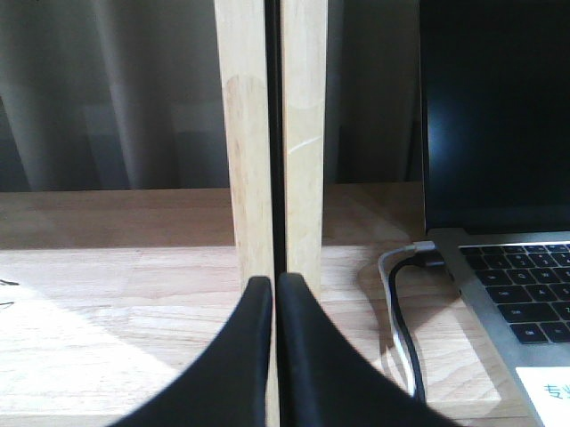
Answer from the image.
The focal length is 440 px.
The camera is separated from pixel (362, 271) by 38.2 cm.
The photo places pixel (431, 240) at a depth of 39.6 cm.
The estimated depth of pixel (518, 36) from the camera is 40.2 cm.
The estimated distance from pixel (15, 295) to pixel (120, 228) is 11.7 cm.
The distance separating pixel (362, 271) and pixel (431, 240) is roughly 7.0 cm.
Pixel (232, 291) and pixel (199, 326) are 4.4 cm apart.
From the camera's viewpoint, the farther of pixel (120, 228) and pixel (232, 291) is pixel (120, 228).
